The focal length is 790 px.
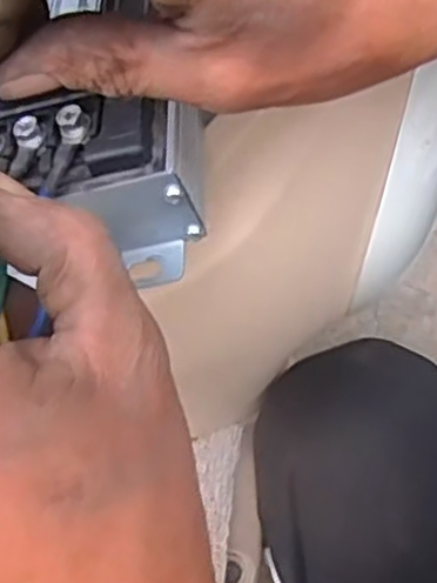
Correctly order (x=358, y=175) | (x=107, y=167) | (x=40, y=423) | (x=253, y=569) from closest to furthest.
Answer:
1. (x=40, y=423)
2. (x=107, y=167)
3. (x=358, y=175)
4. (x=253, y=569)

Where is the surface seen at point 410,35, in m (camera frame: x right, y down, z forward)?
(0.047, -0.063, 0.188)

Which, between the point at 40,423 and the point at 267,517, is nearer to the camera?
the point at 40,423

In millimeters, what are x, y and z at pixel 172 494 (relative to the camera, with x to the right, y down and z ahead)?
(-11, 47, 190)

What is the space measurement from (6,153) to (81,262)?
0.063 metres

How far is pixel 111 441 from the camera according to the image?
0.178 m

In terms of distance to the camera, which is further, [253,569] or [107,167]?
[253,569]

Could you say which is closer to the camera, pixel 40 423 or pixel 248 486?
pixel 40 423

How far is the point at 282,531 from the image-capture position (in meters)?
0.455

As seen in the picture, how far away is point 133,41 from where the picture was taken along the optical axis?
0.194m

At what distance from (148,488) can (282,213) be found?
141 millimetres

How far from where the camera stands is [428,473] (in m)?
0.400

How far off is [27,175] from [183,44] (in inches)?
2.64

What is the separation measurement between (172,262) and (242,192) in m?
0.058

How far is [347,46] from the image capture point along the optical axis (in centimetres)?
18.5

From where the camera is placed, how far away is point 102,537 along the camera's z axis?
176 millimetres

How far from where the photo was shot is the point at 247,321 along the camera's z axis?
34.0 centimetres

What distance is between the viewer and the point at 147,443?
18.7 centimetres

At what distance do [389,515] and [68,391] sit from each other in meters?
0.276

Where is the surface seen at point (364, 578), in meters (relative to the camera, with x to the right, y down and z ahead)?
(0.076, 0.148, 0.417)

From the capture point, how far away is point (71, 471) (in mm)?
171

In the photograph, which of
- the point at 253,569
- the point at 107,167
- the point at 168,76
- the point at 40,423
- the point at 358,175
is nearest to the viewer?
the point at 40,423

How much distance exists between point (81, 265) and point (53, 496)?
0.053 m
